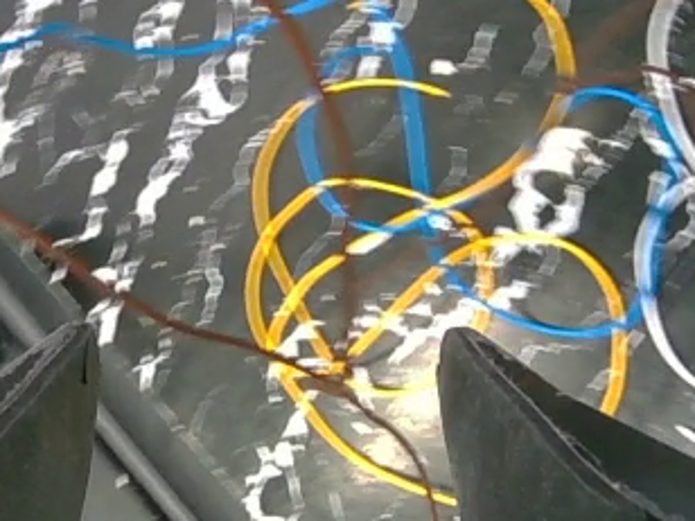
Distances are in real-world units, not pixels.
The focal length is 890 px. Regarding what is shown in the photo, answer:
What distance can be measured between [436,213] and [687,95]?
0.310 feet

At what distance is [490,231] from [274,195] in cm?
9.9

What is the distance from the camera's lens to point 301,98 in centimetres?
36.9

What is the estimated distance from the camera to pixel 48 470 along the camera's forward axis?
11.3 cm

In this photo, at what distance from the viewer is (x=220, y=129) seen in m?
0.391

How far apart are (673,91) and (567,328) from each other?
0.085 m

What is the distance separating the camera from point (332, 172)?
359mm

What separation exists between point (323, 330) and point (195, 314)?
70 mm

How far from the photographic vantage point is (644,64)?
296 millimetres

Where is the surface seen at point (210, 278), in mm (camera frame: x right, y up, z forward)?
(-61, -8, 392)

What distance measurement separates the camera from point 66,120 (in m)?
0.446

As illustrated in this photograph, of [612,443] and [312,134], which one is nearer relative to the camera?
[612,443]

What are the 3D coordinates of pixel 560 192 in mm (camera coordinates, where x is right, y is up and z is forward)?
(73, 24, 310)

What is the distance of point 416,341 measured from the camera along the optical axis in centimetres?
33.7

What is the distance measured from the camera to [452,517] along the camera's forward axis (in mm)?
328

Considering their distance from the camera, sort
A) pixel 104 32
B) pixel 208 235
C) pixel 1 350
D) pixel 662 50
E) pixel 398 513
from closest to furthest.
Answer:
1. pixel 662 50
2. pixel 398 513
3. pixel 208 235
4. pixel 104 32
5. pixel 1 350

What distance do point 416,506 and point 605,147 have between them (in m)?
0.147

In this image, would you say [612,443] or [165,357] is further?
[165,357]

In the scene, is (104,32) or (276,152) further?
(104,32)

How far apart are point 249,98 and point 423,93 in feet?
0.278

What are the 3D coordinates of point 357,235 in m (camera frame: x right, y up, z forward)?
(0.003, 0.010, 0.352)

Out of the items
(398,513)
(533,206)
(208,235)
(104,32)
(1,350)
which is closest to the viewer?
(533,206)

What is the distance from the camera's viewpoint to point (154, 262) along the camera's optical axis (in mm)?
410
